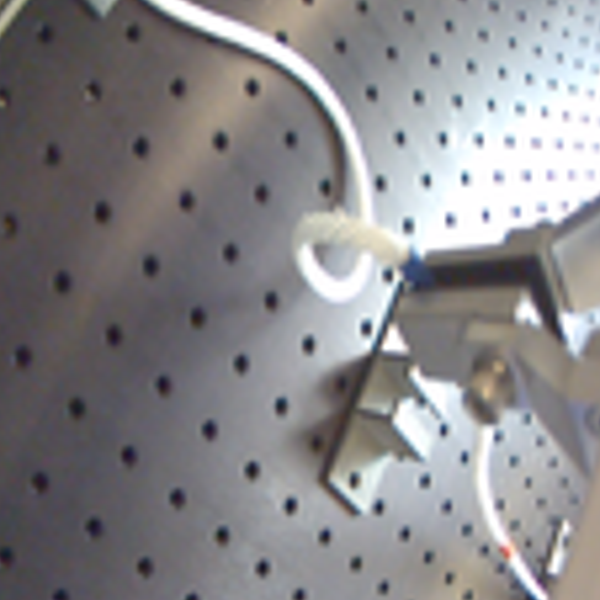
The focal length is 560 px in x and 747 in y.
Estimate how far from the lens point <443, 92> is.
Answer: 30.6 cm.
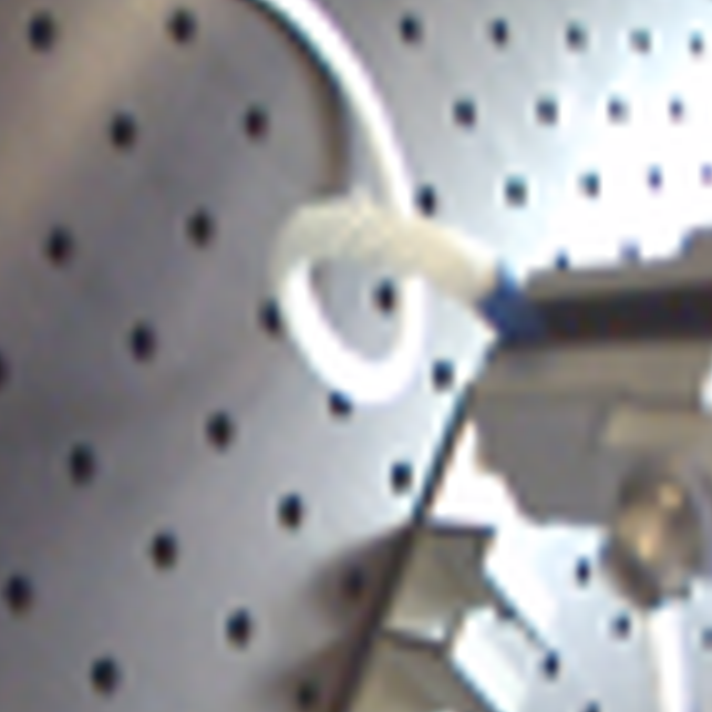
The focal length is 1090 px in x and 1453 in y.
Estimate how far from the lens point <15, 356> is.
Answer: 21.4 cm.
